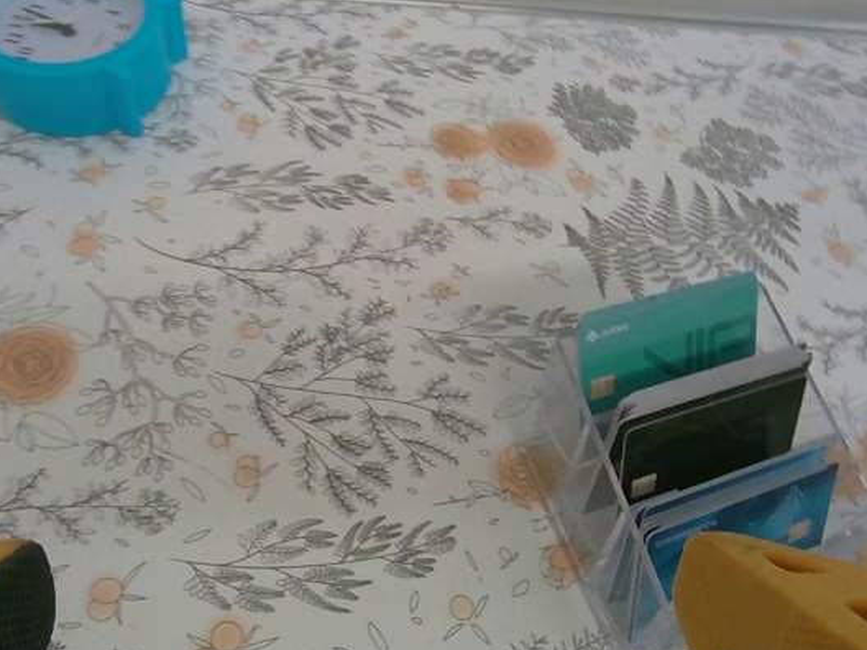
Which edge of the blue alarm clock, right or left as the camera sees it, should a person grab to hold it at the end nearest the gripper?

Right.

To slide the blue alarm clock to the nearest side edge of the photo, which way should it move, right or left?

Left.

